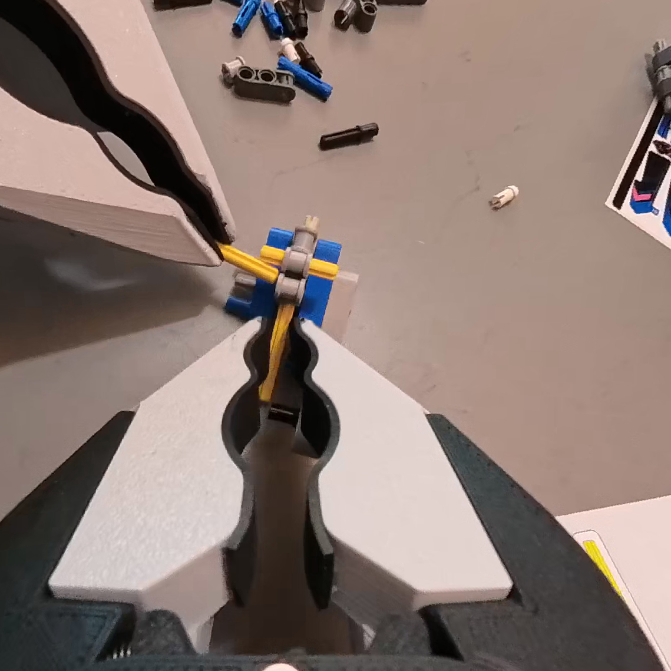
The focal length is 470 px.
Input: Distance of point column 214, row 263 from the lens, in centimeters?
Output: Approximately 13.7 cm.
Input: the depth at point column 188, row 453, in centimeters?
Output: Approximately 8.1 cm.
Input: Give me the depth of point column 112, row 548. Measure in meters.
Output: Approximately 0.063 m.
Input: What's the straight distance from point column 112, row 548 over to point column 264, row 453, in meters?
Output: Approximately 0.084 m.
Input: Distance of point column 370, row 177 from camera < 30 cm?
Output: Yes.
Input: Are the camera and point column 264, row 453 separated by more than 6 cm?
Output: Yes.
